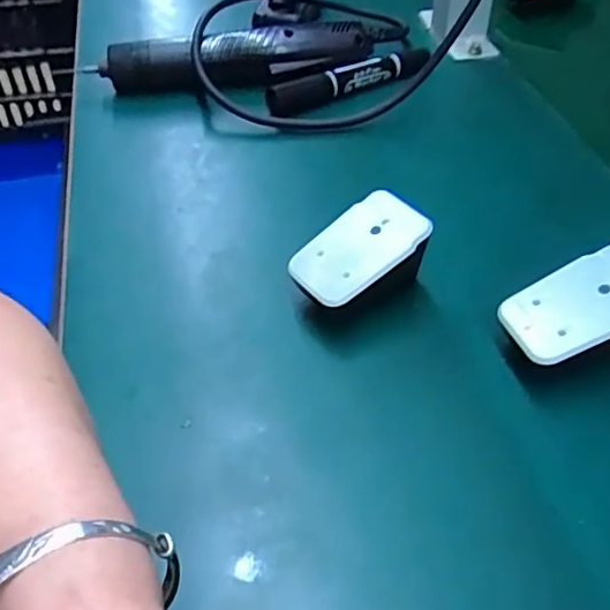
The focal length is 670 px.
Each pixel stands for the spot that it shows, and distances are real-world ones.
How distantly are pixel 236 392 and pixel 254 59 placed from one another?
29.7cm

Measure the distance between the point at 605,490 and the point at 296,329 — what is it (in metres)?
0.16

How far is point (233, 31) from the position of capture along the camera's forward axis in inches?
20.10

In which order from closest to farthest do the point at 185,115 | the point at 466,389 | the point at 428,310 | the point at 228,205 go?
the point at 466,389, the point at 428,310, the point at 228,205, the point at 185,115

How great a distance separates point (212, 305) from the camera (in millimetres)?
356

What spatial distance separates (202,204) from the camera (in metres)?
0.42

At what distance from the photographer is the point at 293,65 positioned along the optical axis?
19.76 inches

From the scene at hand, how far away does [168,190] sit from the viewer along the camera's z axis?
0.44 metres

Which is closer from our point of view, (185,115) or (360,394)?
(360,394)

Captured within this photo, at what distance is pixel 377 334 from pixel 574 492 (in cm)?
11.8

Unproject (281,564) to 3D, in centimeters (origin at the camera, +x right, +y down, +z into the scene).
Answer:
(-0.9, 10.1, 26.2)

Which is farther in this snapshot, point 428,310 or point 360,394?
point 428,310

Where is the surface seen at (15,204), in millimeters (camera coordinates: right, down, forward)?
(-386, -134, 903)

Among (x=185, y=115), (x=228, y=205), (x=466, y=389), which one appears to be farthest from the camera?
(x=185, y=115)

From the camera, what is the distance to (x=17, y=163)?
2.948 ft

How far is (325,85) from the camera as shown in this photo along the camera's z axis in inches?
19.54

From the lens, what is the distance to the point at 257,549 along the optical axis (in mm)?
265

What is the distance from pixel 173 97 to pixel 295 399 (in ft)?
0.95

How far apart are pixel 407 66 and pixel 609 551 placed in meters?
0.38

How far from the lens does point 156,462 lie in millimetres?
289

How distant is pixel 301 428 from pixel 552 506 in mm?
111

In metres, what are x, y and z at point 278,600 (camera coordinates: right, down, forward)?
(-0.010, 0.111, 0.252)

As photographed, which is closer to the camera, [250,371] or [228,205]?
[250,371]
